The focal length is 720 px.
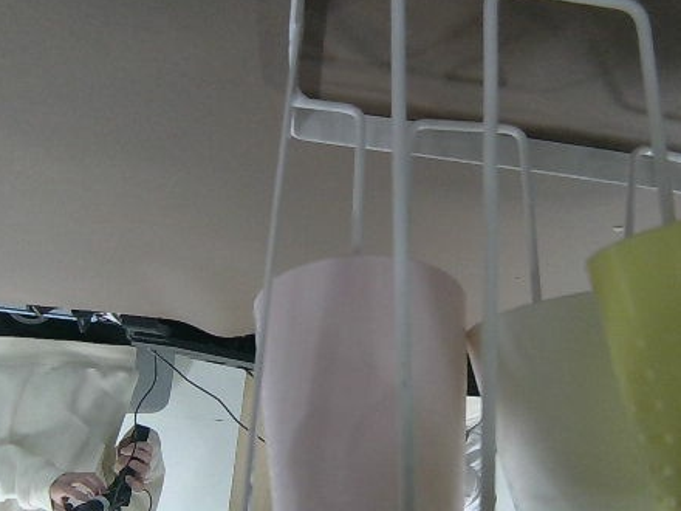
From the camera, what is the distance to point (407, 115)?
280 millimetres

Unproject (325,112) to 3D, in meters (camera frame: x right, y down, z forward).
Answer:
(-0.006, -0.056, 0.288)

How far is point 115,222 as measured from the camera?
1.491 feet

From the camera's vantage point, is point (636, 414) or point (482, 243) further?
point (482, 243)

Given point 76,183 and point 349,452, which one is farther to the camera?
point 76,183

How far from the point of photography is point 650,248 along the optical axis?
0.471 ft

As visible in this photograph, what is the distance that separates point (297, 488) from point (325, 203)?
0.20 meters

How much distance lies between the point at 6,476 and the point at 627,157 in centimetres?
156.9

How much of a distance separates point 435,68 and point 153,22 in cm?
9.3

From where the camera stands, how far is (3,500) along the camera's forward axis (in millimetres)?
1540

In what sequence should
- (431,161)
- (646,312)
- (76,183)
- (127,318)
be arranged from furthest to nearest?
(127,318) > (76,183) > (431,161) > (646,312)

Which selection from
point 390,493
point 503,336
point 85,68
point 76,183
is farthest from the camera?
point 76,183

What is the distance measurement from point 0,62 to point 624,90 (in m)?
0.23

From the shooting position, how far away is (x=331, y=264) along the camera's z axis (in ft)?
0.77

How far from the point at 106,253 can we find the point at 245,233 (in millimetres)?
135

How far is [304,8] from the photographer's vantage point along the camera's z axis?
22.4cm

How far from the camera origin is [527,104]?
263mm

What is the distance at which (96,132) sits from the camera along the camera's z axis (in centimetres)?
32.9

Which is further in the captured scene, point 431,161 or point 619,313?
point 431,161

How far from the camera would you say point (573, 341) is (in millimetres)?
219

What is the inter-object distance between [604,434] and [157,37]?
0.633ft

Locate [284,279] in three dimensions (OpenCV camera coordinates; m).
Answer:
(-0.019, 0.008, 0.241)

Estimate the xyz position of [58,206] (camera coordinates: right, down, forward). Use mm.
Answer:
(-165, -28, 436)
